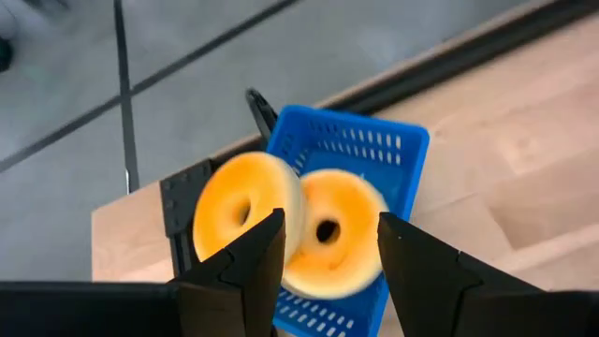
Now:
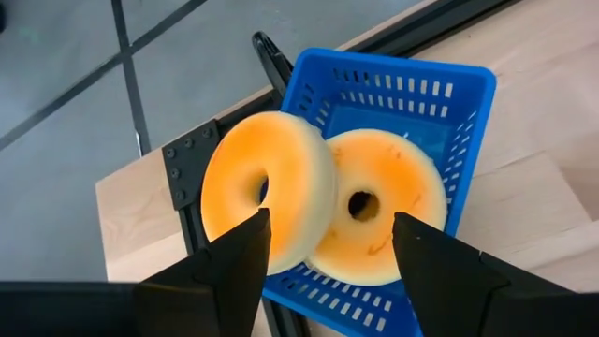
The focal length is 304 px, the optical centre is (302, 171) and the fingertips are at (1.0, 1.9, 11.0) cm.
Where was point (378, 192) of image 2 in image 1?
[339, 220]
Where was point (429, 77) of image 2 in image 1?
[382, 131]
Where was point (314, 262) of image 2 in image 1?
[285, 277]
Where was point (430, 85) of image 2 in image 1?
[383, 138]
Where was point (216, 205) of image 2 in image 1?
[208, 228]
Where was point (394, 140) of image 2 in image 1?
[352, 178]
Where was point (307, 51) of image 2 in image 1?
[289, 107]
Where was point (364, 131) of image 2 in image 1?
[328, 170]
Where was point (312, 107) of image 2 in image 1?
[291, 151]
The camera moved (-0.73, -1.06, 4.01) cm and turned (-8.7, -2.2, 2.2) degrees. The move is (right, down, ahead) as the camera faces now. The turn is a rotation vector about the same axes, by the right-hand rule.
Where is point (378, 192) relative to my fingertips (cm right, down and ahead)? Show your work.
Match in image 1: (339, 220)
Lens distortion: small
Without the rotation = (339, 220) rotated by (8.7, 2.2, -2.2) degrees = (351, 172)
Shift in x = 351 - 378 = -27 px
Pixels from centre = 351 - 302 = 49 px
Depth = (focal length × move right - pixels from centre × move ahead) / shift = (304 × (-0.73) - 49 × 4.01) / (-27) = (-221.92 - 196.49) / (-27) = -418.41 / (-27) = 15.5 cm
Right of the camera = (x - centre x) × depth / focal length = (378 - 302) × 15.5 / 304 = 3.9 cm
Down from the camera = (y - centre y) × depth / focal length = (192 - 171) × 15.5 / 304 = 1.1 cm
From the fingertips = (right, down, depth) - fingertips = (3.9, 1.1, 15.5) - (1.0, 1.9, 11.0) = (2.9, -0.8, 4.5) cm
Is that point where the fingertips would close? no
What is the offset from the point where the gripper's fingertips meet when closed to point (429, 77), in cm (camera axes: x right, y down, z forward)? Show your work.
Match in image 1: (382, 131)
Lens distortion: small
Without the rotation = (382, 131) rotated by (8.7, 2.2, -2.2) degrees = (395, 79)
Shift in x = 395 - 429 = -34 px
Pixels from centre = 395 - 302 = 93 px
Depth = (focal length × move right - pixels from centre × move ahead) / shift = (304 × (-0.73) - 93 × 4.01) / (-34) = (-221.92 - 372.93) / (-34) = -594.85 / (-34) = 17.5 cm
Right of the camera = (x - centre x) × depth / focal length = (429 - 302) × 17.5 / 304 = 7.3 cm
Down from the camera = (y - centre y) × depth / focal length = (77 - 171) × 17.5 / 304 = -5.4 cm
From the fingertips = (right, down, depth) - fingertips = (7.3, -5.4, 17.5) - (1.0, 1.9, 11.0) = (6.3, -7.3, 6.5) cm
Is that point where the fingertips would close? no
